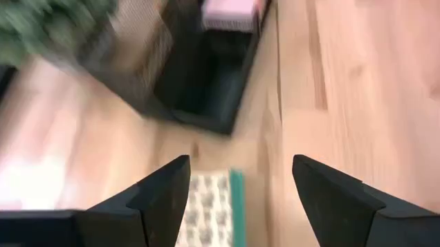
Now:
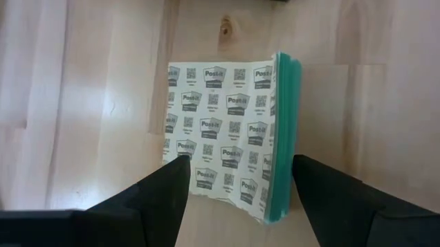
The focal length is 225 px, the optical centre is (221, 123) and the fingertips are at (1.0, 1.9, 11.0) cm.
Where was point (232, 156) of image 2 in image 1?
[206, 235]
